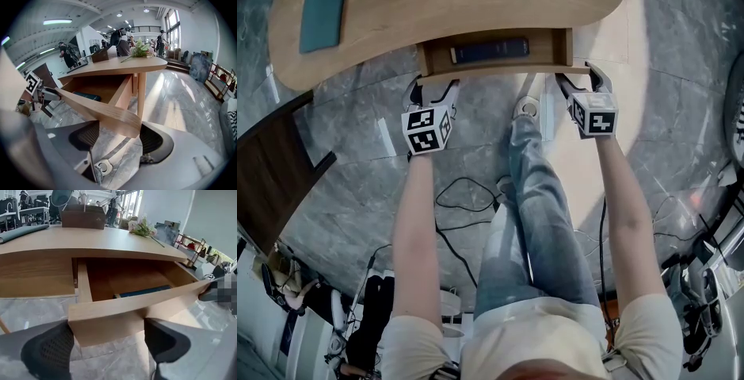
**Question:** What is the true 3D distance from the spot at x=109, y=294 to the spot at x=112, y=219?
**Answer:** 3814 mm

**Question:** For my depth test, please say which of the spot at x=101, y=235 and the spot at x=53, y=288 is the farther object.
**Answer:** The spot at x=101, y=235

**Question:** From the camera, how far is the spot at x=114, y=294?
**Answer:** 211 mm

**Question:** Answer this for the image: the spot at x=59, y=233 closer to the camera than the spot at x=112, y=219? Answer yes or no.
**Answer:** Yes

